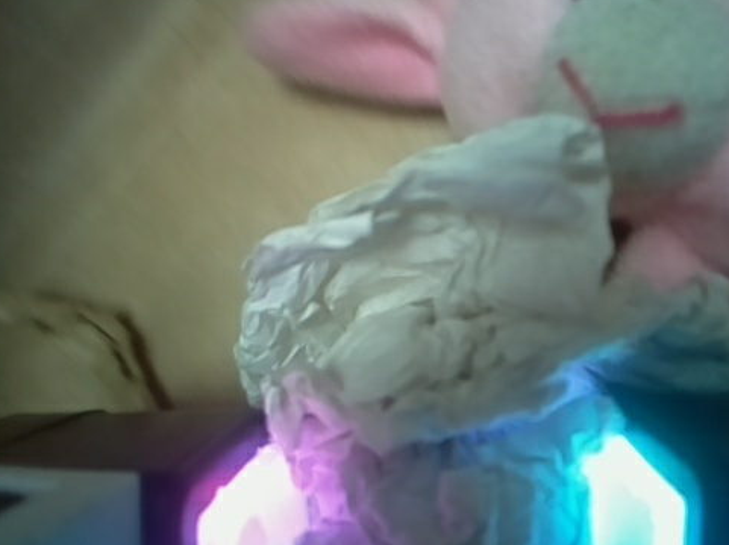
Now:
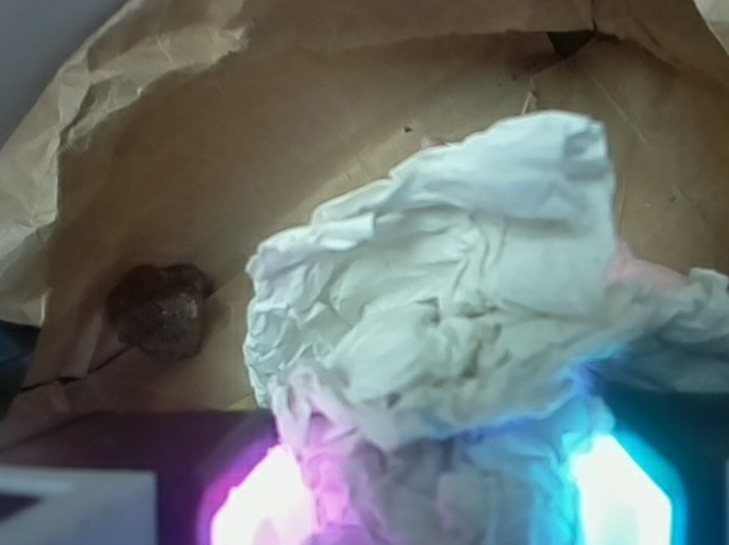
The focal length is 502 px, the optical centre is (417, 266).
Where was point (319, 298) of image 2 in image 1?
moved
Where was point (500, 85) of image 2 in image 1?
out of view
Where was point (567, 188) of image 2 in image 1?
moved
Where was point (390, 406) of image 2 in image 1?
moved
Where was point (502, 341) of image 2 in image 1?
moved
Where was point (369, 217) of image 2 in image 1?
moved
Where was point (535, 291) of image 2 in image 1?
moved
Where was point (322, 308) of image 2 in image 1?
moved
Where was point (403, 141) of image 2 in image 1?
out of view
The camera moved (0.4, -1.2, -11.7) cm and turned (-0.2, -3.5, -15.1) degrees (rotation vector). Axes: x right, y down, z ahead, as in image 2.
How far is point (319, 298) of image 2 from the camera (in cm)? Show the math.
Same point in image 1: it moved, so can't triangulate
Depth by eye: about 8.3 cm
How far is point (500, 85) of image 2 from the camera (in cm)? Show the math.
Same point in image 1: out of view, so can't triangulate
Depth by eye: about 19.7 cm
